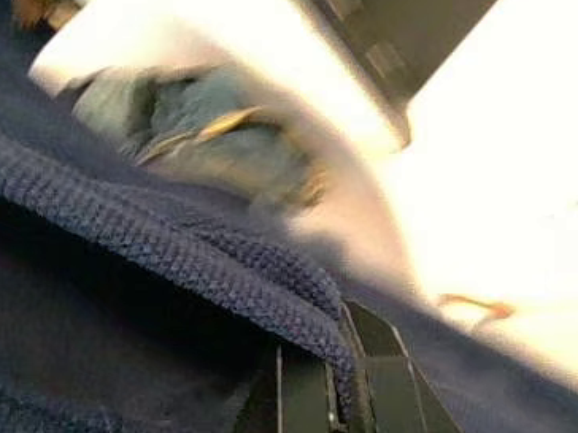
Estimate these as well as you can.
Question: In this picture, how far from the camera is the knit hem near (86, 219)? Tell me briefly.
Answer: 7.7 cm or so.

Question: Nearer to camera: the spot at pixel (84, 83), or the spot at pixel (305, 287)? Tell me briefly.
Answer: Closer: the spot at pixel (305, 287)

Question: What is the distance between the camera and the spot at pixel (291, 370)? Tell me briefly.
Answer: About 7.8 cm from the camera.

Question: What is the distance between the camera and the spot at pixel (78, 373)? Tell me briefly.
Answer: I'd estimate 9.2 cm.

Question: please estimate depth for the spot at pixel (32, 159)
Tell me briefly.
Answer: It's roughly 7.7 cm from the lens.

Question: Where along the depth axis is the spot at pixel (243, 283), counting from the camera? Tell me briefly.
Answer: That's 8.1 cm.

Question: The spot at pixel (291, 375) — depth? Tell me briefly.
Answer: It's roughly 7.7 cm from the lens.

